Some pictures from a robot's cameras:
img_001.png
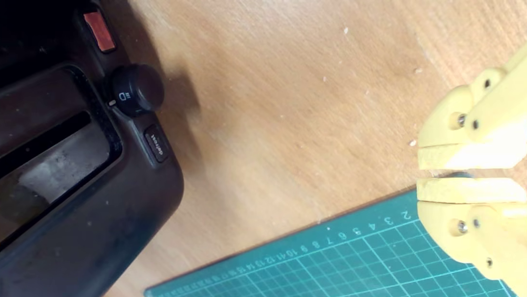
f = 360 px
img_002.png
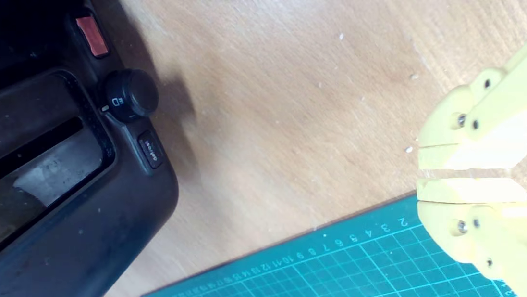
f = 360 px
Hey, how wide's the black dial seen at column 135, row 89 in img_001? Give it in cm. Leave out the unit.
3.9
